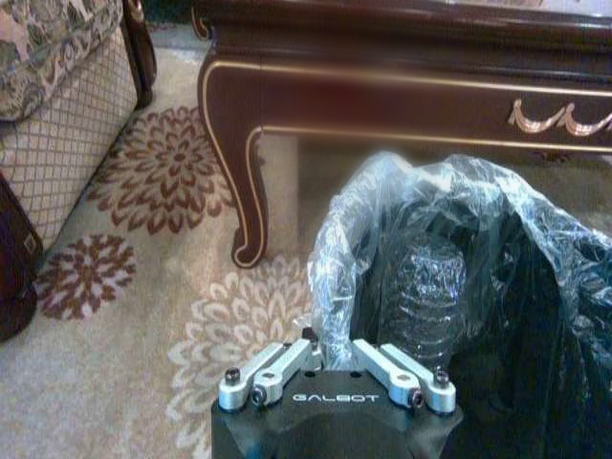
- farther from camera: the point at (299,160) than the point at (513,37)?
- yes
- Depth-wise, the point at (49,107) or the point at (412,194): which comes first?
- the point at (412,194)
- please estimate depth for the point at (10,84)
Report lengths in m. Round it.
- 0.59 metres
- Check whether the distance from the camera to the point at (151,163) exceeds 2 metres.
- no
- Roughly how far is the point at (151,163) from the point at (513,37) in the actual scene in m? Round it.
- 1.02 metres
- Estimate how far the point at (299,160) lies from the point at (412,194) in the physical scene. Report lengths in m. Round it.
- 0.94 metres
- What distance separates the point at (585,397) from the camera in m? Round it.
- 0.20 metres
